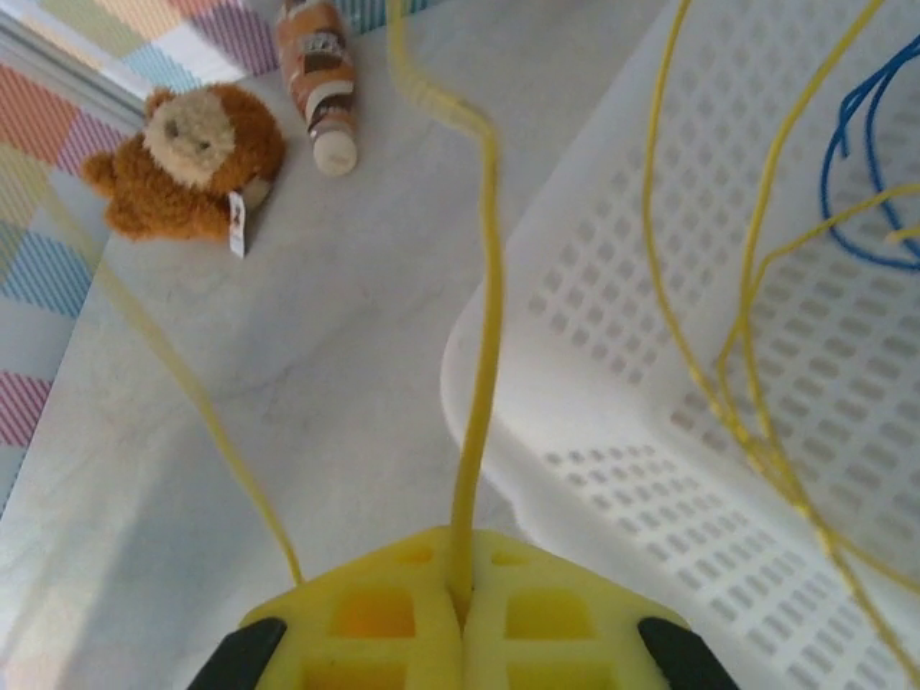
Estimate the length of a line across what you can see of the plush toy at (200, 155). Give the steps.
Real span: about 18.1 cm
Endpoints: (123, 234), (257, 99)
Span in the image = sqrt((257 - 123)^2 + (234 - 99)^2) = 190 px
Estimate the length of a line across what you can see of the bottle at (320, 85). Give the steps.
Real span: about 5.3 cm
Endpoints: (291, 93), (354, 77)
Span in the image = sqrt((354 - 291)^2 + (93 - 77)^2) = 65 px
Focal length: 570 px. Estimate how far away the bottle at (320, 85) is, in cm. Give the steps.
Distance from the camera = focal length * real span / span in the image = 570 * 5.3 / 65 = 46.5 cm
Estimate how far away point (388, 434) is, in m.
0.347
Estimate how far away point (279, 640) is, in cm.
6.0
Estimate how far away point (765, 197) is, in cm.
23.2
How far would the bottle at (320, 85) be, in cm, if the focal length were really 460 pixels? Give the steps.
Distance from the camera = focal length * real span / span in the image = 460 * 5.3 / 65 = 37.5 cm
